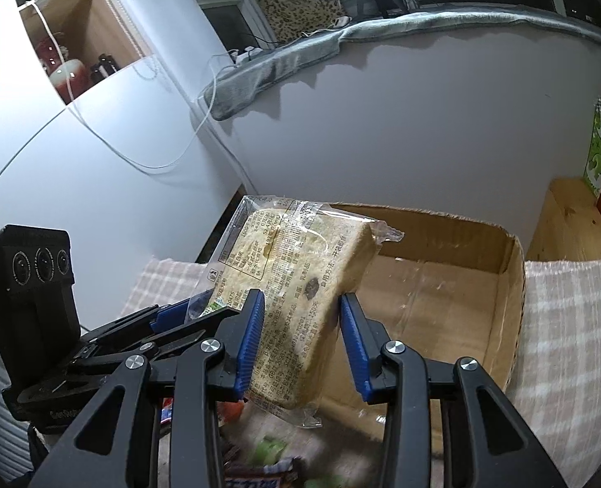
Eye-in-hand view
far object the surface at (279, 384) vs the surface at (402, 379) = surface at (279, 384)
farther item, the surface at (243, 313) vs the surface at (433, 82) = surface at (433, 82)
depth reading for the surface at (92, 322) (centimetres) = 37.4
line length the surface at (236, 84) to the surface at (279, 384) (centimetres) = 64.6
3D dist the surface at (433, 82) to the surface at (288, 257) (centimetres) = 52.1
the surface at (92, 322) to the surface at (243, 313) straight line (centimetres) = 50.7
